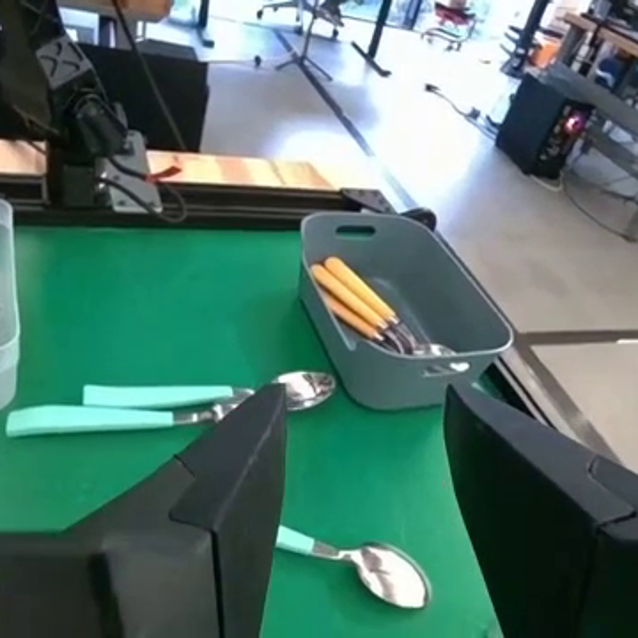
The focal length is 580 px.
**How far does the arm still need to advance before the fingertips are even with the orange-handled spoons at (364,296)?
(a) 196 mm
(b) 41 mm
(c) 426 mm
(d) 90 mm**
(c) 426 mm

